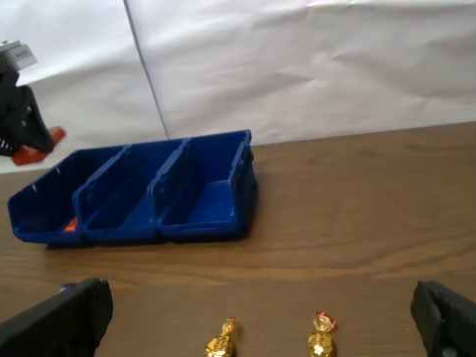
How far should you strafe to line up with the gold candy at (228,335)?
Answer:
33 mm left
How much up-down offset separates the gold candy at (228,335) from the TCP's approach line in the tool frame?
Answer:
166 mm down
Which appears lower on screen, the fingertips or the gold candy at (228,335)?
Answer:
the gold candy at (228,335)
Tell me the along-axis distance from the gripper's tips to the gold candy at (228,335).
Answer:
~102 mm
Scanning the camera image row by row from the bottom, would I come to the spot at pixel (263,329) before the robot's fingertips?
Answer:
yes
